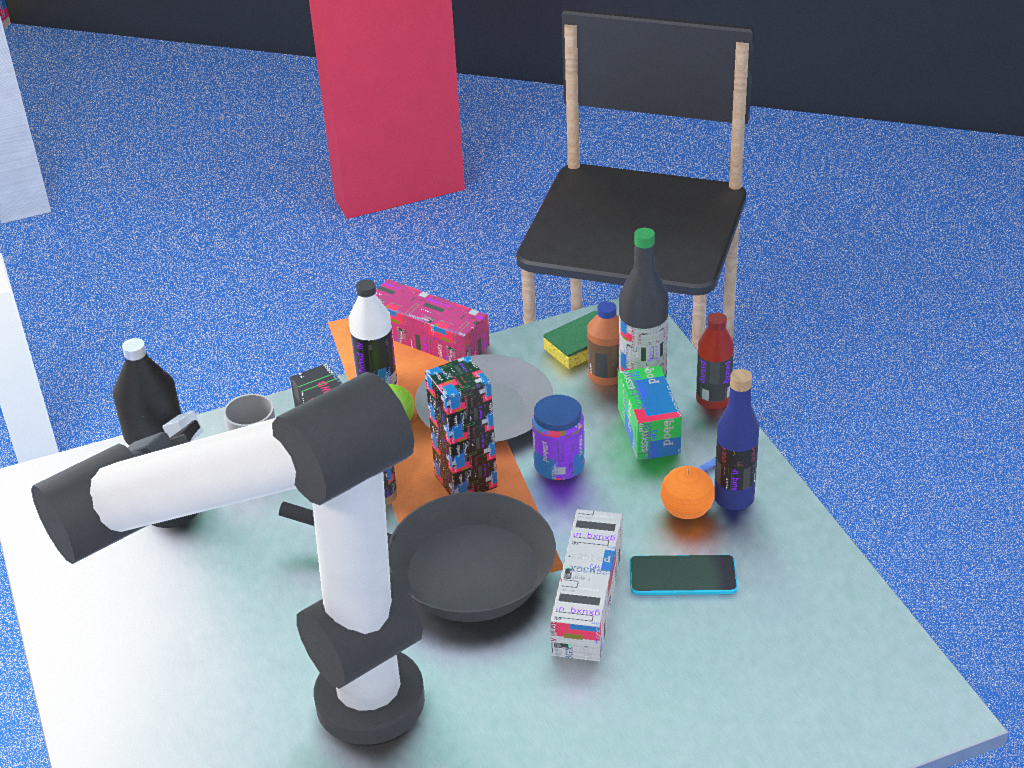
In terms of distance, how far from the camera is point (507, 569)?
233.6 cm

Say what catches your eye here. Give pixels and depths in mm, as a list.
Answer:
- bottle (737, 446): 2338 mm
- box (433, 322): 2696 mm

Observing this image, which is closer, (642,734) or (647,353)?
(642,734)

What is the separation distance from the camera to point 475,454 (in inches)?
95.05

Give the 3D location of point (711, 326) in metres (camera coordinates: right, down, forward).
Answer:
(0.306, -0.088, 2.514)

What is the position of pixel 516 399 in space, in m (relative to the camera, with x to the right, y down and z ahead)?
(0.007, 0.025, 2.630)

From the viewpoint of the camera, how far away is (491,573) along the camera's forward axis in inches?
91.78

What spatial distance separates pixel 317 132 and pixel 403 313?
2.298m

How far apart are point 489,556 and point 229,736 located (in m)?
0.457

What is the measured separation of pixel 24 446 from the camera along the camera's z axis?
12.059 ft

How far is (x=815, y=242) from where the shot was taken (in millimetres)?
4337

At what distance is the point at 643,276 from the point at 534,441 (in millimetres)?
300

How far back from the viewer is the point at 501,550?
7.763ft

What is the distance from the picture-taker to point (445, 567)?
2.344 metres

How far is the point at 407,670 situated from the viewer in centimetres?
215.7

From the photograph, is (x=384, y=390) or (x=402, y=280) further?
(x=402, y=280)

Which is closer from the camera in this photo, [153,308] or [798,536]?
[798,536]

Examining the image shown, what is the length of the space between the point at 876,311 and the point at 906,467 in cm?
58.1
